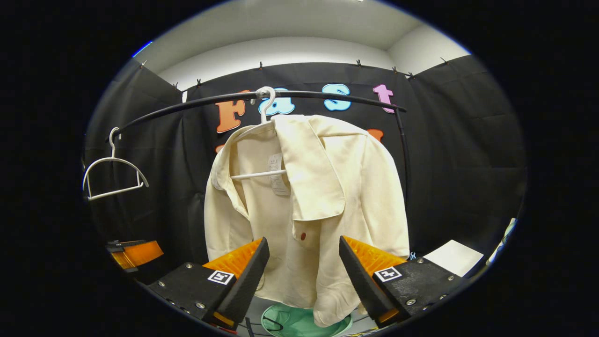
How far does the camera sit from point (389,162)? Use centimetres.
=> about 17.4 cm
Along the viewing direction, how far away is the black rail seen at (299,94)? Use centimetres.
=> about 29.1 cm
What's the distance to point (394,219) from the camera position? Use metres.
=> about 0.156 m
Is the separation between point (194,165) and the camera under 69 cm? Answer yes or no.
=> no
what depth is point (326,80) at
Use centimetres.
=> about 90.0 cm
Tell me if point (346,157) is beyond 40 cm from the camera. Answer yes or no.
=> no
